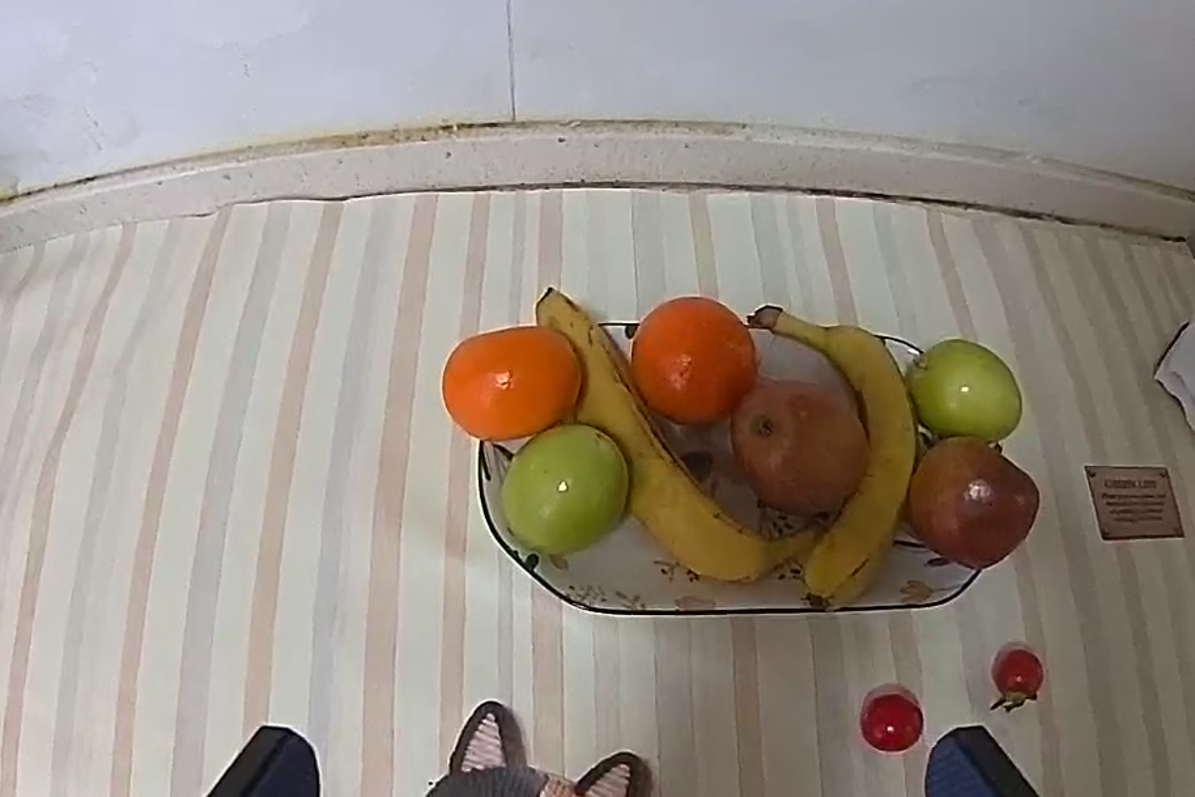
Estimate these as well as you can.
To push the striped cloth located at <194, 511> off the nearer of the photo's left and right edges, which side of it do I poke, right or left?
=> Right
With 12 o'clock as straight ahead, which is closer to the direction of the striped cloth located at <194, 511> for a viewer in front of the camera looking back at it: 9 o'clock or 3 o'clock?
=> 3 o'clock
